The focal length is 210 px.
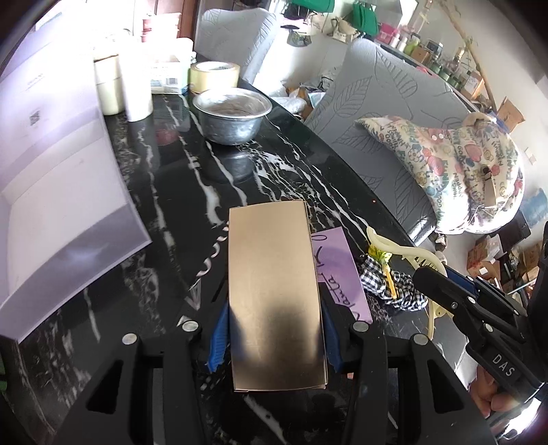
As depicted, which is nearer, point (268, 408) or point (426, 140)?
point (268, 408)

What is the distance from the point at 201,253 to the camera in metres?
0.176

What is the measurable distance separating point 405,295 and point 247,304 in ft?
0.530

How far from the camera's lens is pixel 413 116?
0.319 m

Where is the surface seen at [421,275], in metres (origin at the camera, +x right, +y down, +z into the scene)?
(0.103, 0.030, 0.117)

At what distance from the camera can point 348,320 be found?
0.269ft

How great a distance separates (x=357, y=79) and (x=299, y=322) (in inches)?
20.17

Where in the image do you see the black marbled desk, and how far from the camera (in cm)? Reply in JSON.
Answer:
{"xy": [178, 191], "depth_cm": 20.3}

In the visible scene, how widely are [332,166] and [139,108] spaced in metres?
0.318

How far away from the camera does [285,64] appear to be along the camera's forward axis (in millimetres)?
1573

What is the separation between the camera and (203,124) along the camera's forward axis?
0.225m

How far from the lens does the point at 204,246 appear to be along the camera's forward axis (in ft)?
0.589

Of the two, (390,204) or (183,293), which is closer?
(183,293)

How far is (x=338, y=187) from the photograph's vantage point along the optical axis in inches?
10.24

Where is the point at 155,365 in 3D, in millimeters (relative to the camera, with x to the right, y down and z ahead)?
(-48, 54, 62)

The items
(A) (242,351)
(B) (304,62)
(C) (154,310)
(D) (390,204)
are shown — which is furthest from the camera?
(B) (304,62)

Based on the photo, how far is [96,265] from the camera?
0.128m

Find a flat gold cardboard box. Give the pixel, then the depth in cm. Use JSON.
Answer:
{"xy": [274, 294], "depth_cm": 9.6}

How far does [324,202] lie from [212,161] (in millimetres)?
141
